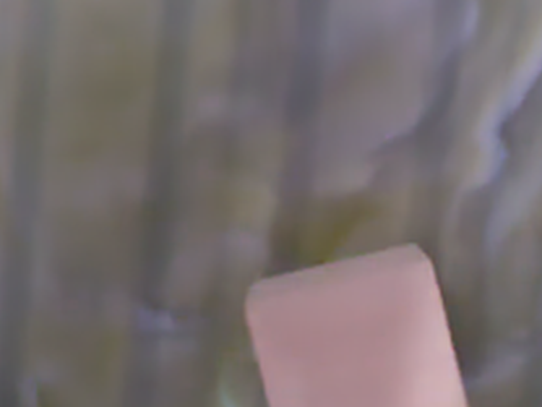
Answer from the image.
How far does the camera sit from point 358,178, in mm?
348

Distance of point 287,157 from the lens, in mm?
349

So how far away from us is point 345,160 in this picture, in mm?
348

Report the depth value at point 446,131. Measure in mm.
346

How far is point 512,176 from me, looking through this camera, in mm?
346

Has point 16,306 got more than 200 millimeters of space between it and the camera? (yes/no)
Yes.

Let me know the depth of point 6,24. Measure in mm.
351

